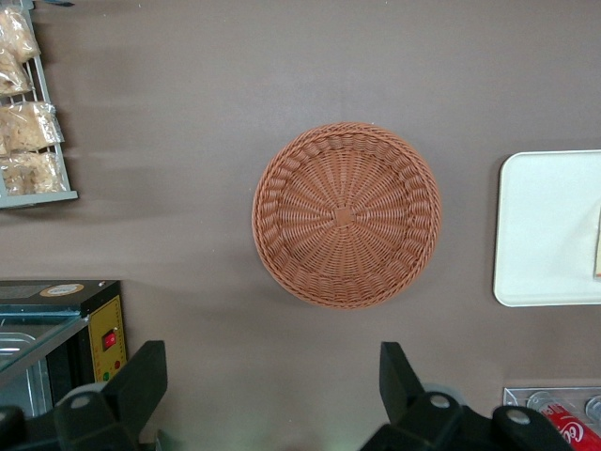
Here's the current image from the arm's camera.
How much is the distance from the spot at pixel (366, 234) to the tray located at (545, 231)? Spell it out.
Thirty-one centimetres

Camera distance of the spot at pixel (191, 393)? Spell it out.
Sixty-eight centimetres

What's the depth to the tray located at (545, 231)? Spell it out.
Sixty-two centimetres

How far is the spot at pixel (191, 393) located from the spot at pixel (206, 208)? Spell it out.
Thirty-five centimetres

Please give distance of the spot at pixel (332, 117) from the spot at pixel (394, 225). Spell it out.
Twenty centimetres

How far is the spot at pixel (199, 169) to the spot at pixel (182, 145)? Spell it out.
Five centimetres

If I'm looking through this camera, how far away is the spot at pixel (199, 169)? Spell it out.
Sixty-one centimetres

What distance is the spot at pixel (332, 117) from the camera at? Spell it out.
Fifty-nine centimetres

